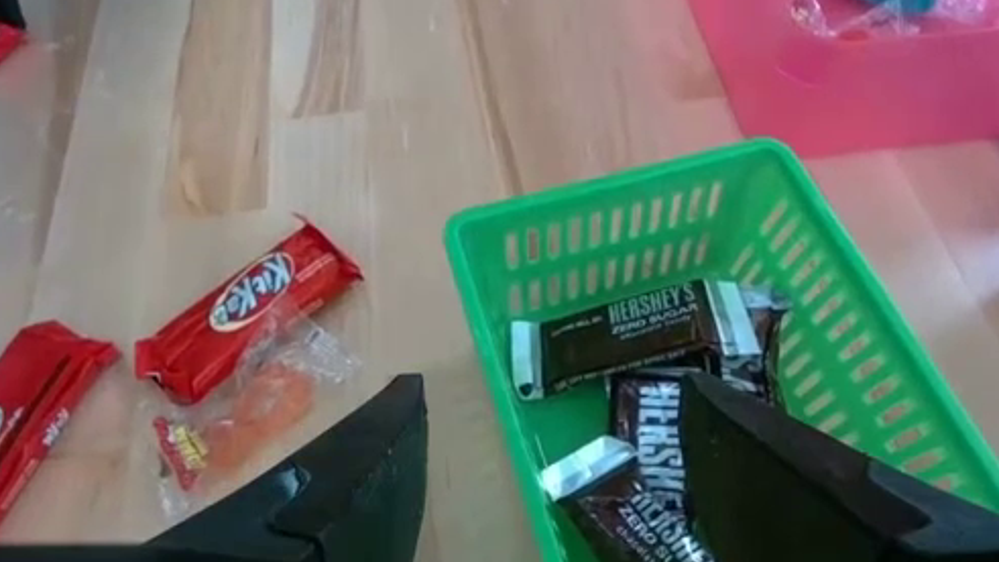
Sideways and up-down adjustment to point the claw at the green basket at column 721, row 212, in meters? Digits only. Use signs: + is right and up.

[0.061, 0.004]

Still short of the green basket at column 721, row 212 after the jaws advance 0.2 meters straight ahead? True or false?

False.

